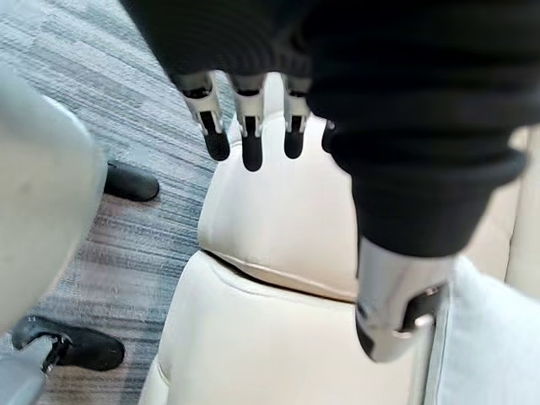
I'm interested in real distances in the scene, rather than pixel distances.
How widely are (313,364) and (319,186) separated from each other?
18.1 centimetres

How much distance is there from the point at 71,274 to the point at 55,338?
11.4 centimetres

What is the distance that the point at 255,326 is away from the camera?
26.2 centimetres

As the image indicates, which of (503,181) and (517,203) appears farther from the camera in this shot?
(517,203)

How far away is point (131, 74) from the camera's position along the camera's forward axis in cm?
57.5

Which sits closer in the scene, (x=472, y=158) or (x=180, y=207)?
(x=472, y=158)

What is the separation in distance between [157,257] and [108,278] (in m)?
0.098

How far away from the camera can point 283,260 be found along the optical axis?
0.266m

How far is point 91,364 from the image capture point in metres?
0.496

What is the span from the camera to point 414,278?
64mm

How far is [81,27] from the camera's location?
54.1 cm

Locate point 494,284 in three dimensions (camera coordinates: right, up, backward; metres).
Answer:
(0.296, -0.104, -0.349)

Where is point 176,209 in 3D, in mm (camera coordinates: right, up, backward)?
(-235, -2, -605)

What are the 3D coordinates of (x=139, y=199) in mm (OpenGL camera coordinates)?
(-300, 20, -563)

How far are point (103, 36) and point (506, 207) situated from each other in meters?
0.901

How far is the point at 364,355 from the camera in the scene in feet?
0.937

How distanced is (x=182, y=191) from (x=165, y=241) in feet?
0.406

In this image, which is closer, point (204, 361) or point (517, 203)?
point (204, 361)

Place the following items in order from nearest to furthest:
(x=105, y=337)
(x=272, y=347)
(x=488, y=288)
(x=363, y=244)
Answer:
1. (x=363, y=244)
2. (x=272, y=347)
3. (x=488, y=288)
4. (x=105, y=337)

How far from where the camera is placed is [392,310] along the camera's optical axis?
7.3 centimetres

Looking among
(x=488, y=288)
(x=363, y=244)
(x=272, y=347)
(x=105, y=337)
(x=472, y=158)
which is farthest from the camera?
(x=105, y=337)

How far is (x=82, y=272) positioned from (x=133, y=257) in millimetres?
91

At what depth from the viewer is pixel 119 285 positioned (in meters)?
0.541
